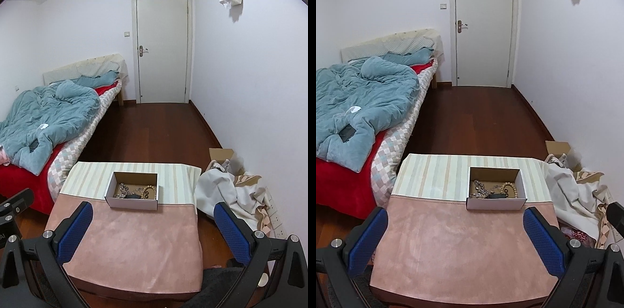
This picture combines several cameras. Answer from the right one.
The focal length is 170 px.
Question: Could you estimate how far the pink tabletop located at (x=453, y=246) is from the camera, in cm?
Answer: 41 cm.

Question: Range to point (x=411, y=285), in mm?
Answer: 313 mm.

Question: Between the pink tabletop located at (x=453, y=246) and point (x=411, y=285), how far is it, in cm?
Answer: 17 cm.

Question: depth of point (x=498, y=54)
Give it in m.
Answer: 2.11 m.

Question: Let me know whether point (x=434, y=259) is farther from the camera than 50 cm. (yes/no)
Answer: No.

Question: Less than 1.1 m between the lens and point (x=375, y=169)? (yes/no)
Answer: Yes.

